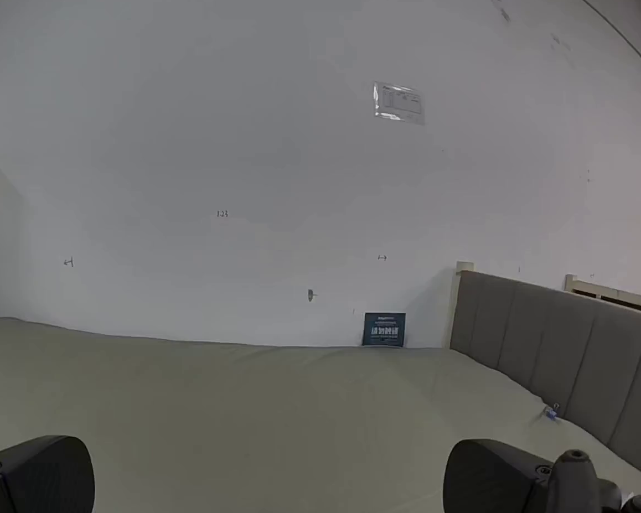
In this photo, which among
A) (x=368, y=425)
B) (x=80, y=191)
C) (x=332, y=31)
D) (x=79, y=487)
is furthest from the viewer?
(x=332, y=31)

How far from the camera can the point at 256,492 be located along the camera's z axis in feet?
1.254

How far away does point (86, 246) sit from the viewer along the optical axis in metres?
1.003

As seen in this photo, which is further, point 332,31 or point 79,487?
point 332,31

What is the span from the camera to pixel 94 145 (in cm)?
98.8

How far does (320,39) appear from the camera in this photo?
1.138m

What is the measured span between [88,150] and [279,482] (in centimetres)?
130.6

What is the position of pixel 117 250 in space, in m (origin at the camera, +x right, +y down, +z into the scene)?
(-0.767, -0.038, 1.031)

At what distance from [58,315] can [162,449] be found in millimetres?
981

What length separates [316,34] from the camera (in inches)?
44.64

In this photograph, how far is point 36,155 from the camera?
92.8 cm

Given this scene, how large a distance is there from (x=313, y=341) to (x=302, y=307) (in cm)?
14.3

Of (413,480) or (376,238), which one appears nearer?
(413,480)

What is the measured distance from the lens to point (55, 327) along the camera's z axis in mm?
923

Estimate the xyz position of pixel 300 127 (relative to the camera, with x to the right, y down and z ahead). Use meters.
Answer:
(-0.064, -0.493, 1.144)

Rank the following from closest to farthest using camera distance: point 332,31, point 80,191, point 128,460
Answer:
point 128,460 < point 80,191 < point 332,31

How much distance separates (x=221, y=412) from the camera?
1.979 ft

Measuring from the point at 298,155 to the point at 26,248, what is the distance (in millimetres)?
1222

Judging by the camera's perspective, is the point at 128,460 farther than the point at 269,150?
No

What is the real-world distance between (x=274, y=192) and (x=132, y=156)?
0.575 meters

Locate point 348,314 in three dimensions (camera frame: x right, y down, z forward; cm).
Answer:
(11.2, 22.5, 121.5)

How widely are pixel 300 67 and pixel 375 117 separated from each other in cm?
35.8

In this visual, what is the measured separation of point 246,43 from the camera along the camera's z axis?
1083 mm
